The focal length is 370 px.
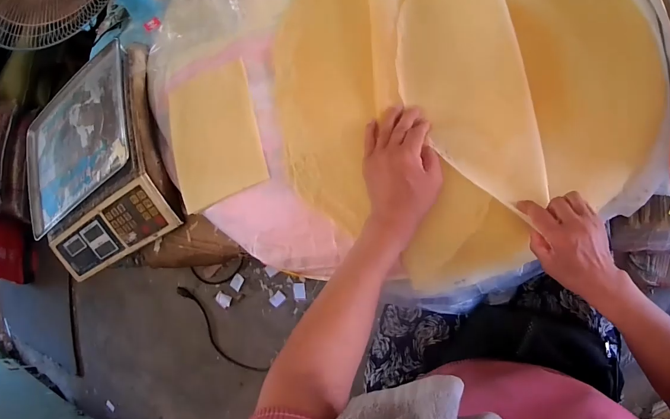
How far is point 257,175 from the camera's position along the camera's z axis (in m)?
0.47

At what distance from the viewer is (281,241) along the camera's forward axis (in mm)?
455

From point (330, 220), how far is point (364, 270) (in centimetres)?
10.0

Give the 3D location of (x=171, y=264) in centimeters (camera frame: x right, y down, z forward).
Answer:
(-28.7, 10.0, 58.5)

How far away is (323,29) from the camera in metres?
0.48

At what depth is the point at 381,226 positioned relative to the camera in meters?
0.37

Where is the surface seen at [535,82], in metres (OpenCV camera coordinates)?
(0.248, -0.159, 0.390)

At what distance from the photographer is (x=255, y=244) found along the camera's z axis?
0.47 m

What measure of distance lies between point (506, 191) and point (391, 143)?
0.466 feet

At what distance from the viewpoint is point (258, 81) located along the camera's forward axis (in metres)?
0.49

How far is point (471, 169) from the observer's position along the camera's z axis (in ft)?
1.28

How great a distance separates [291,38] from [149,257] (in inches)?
17.36

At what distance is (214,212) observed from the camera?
490 mm

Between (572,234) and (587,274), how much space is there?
0.05 meters

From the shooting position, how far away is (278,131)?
18.67 inches

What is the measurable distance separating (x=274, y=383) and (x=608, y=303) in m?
0.33

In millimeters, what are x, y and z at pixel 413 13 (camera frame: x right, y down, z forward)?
(95, -262, 434)
